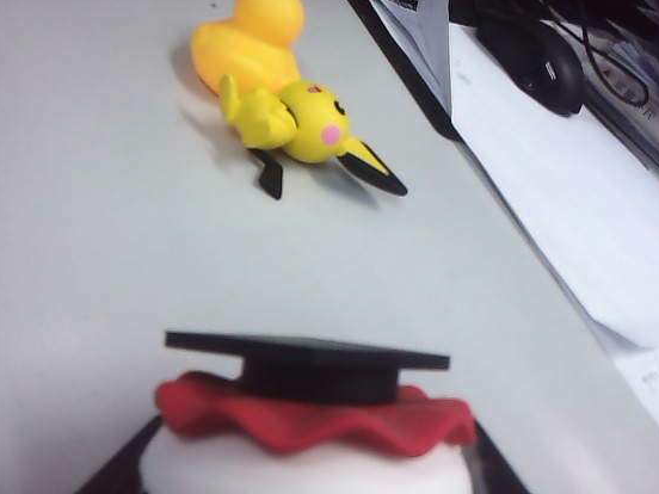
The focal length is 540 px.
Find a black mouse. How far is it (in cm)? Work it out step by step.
Location: (540, 61)
Edge pixels: (486, 8), (581, 103)
Span in the image = sqrt((581 - 486)^2 + (103 - 8)^2) = 134 px
Real span: about 11.2 cm
Distance = focal length * real span / span in the image = 540 * 11.2 / 134 = 45.1 cm
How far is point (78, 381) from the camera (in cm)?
11.8
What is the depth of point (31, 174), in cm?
14.7
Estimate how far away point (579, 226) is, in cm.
30.5
